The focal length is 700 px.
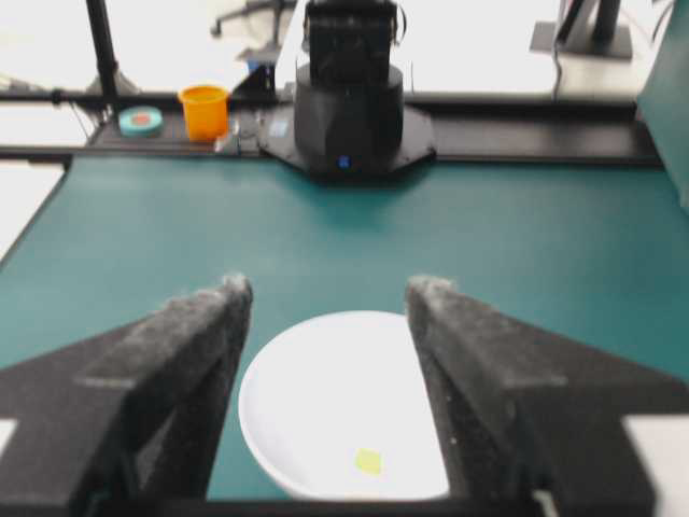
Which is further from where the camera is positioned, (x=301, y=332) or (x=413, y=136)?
(x=413, y=136)

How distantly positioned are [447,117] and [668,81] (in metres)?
0.26

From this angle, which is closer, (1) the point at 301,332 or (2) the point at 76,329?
(1) the point at 301,332

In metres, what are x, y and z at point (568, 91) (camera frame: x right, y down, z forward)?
(0.322, -0.250, 0.983)

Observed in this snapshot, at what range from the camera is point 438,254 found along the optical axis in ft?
2.09

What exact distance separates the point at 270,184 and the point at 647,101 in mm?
462

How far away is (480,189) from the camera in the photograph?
74.4 centimetres

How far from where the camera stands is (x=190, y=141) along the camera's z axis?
84.4 centimetres

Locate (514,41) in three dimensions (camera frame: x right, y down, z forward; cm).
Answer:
(28.8, -37.7, 115.7)

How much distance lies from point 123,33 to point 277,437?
1096 millimetres

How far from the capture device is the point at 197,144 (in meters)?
0.82

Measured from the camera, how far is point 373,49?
67.6 centimetres

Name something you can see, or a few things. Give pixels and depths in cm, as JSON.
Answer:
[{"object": "bowl", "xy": [323, 376], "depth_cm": 48.4}, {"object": "orange cup", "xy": [205, 111], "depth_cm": 81.6}, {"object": "tape roll", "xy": [139, 121], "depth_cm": 87.7}]

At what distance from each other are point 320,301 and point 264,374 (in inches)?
5.48

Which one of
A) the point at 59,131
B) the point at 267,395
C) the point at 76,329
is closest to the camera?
the point at 267,395

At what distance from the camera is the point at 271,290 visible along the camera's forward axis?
595 millimetres

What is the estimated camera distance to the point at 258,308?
0.57 m

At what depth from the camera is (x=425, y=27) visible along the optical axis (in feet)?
3.98
